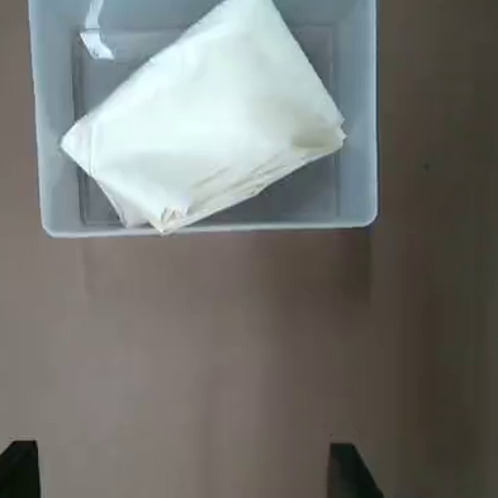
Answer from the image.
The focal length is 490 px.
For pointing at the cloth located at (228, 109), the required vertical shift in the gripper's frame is up.
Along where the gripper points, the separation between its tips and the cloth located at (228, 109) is 0.351 m.
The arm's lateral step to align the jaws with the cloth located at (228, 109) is 0.018 m right.
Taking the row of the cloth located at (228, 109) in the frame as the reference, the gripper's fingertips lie below it.
